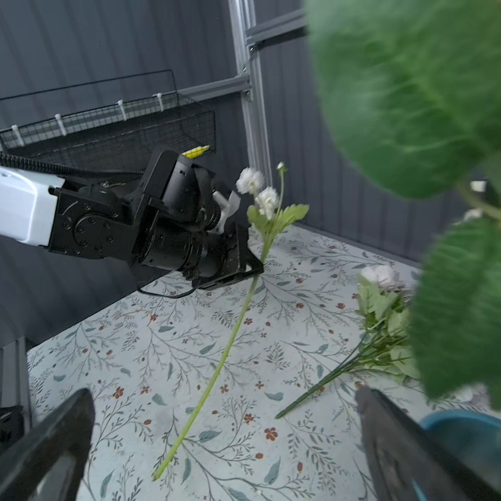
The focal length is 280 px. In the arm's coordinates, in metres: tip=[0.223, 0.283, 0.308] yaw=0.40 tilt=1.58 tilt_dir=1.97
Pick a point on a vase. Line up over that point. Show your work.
Vase: at (471, 433)
Going straight down, the gripper lands: below the picture
Error right in the picture ≈ 0.115 m
Error up in the picture ≈ 0.031 m
Picture right, in the arm's axes = (cos(yaw), sin(yaw)) = (cos(0.40), sin(0.40)) = (0.921, 0.389)
Picture up, in the arm's axes = (-sin(yaw), cos(yaw)) = (-0.389, 0.921)
Move = error right * picture right + error up * picture up = 0.115 * (0.921, 0.389) + 0.031 * (-0.389, 0.921) = (0.094, 0.073) m
Goal = tip + move = (0.223, 0.283) + (0.094, 0.073) = (0.317, 0.356) m
Distance to move = sqrt(0.094^2 + 0.073^2) = 0.119 m
Already lined up (within 0.02 m)? 0.119 >= 0.02, so no
